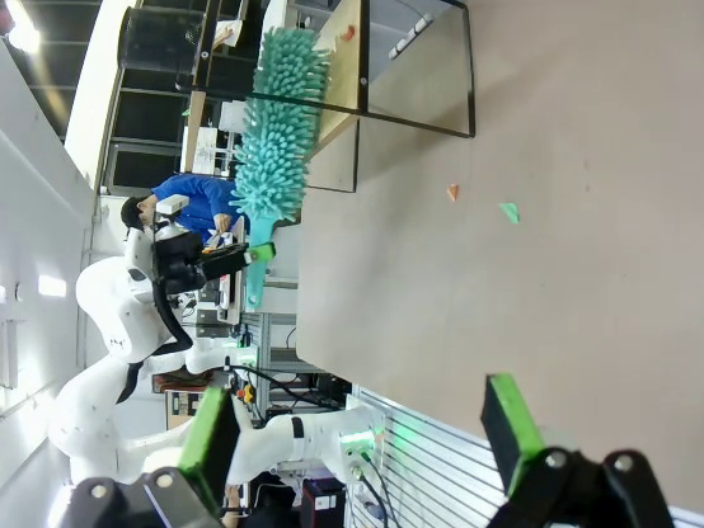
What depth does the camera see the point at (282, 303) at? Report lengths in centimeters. Maybe 317.0 centimeters.
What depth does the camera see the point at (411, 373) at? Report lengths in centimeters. Maybe 65.8 centimeters.
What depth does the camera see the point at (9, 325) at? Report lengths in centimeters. Maybe 272.8 centimeters.
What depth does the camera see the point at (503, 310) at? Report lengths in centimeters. Maybe 47.9 centimeters.
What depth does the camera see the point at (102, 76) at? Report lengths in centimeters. Maybe 462.8 centimeters.
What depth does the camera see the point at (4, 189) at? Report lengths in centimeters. Maybe 254.4 centimeters.
